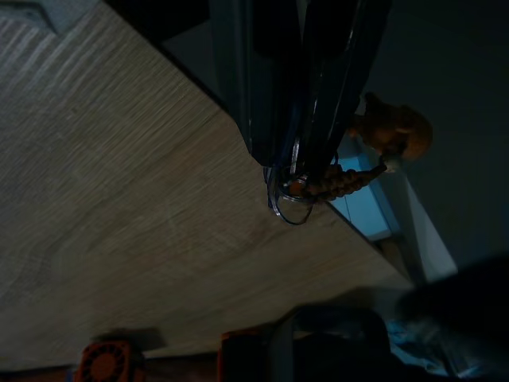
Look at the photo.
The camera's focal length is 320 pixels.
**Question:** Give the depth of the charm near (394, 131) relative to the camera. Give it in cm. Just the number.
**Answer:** 9.3

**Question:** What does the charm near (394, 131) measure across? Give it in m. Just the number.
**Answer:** 0.016

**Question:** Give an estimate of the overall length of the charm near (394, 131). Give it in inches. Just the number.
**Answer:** 0.9

